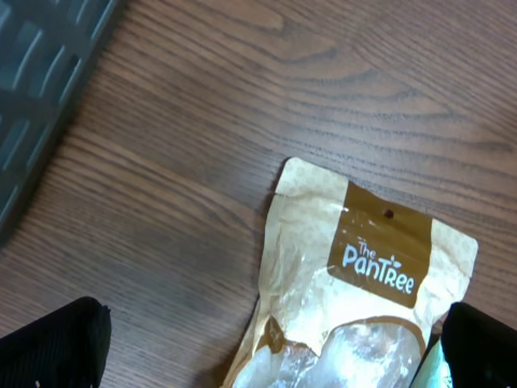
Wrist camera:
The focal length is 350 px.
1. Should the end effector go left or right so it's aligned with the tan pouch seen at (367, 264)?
right
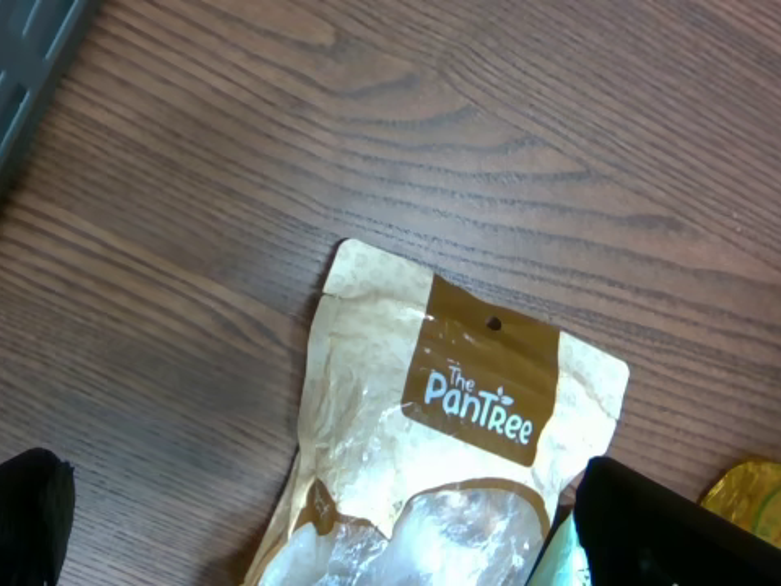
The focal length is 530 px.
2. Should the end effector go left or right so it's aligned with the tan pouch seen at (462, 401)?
right
